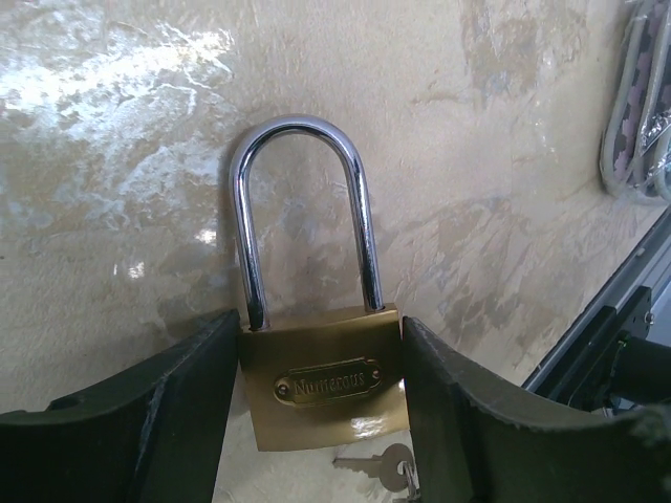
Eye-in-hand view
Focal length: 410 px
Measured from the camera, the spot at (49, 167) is 11 cm away.
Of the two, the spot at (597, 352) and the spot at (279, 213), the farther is the spot at (597, 352).
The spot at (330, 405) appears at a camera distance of 14 cm.
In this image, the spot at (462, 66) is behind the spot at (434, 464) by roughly 12 cm.
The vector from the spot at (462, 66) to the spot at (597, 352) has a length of 32 cm.
